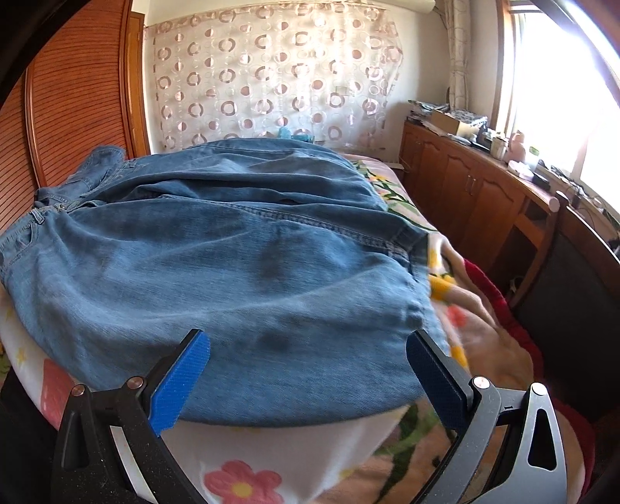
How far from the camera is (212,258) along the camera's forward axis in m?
0.183

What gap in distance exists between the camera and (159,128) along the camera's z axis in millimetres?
1593

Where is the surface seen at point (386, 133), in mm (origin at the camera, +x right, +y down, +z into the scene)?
(665, -1128, 1742)

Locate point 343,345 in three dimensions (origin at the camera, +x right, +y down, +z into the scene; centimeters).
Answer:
(1.9, 4.3, 12.8)

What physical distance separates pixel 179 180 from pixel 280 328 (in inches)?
9.31

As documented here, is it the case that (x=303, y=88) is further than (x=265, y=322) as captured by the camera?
Yes

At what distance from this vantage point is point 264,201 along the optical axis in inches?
10.06

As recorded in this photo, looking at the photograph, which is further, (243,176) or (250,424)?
(243,176)

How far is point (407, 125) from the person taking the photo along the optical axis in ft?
5.334

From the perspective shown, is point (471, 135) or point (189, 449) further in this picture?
point (471, 135)

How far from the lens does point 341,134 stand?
1.763 metres

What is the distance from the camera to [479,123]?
43.03 inches

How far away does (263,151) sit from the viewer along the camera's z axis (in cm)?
37.2

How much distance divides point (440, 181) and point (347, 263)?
150.4cm

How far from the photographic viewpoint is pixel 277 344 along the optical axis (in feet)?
0.407

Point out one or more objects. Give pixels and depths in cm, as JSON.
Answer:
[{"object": "jeans", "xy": [233, 264], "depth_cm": 18.0}, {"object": "red blanket", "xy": [504, 310], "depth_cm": 43.4}]

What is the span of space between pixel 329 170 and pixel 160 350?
288mm

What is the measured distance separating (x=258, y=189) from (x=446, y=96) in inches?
88.40
